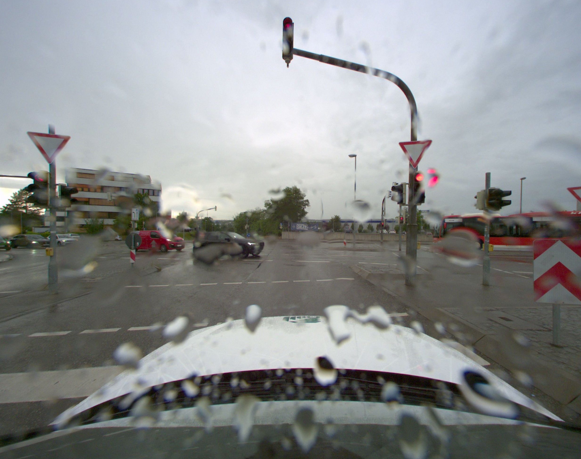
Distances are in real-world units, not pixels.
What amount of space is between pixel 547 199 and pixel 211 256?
51.7ft

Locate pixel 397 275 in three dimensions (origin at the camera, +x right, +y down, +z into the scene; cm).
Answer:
(352, 147, 734)

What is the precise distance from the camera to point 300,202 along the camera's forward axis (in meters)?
50.6

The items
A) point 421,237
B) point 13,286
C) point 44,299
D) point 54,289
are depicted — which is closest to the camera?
point 44,299

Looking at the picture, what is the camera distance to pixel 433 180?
6038mm

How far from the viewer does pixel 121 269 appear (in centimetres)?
885

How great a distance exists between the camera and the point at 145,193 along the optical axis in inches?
2262

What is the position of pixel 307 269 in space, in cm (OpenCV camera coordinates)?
(67, 154, 883)

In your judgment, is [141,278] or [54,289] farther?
[141,278]

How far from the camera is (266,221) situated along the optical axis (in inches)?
2838

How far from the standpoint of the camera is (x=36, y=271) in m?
10.3

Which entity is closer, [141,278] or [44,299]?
[44,299]

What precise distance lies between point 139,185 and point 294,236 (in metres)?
45.5

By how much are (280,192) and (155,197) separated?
3518cm

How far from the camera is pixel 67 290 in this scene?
6.37m

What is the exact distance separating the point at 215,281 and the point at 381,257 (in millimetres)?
9776

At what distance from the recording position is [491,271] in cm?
290

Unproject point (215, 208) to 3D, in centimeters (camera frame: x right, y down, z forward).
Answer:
(-1376, -376, 4274)

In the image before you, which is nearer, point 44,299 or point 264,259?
point 44,299

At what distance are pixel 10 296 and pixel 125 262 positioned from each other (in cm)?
307

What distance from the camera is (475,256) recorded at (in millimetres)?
3008

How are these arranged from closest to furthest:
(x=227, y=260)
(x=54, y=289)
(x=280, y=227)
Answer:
(x=54, y=289)
(x=227, y=260)
(x=280, y=227)

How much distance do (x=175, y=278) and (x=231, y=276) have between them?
1.88 metres
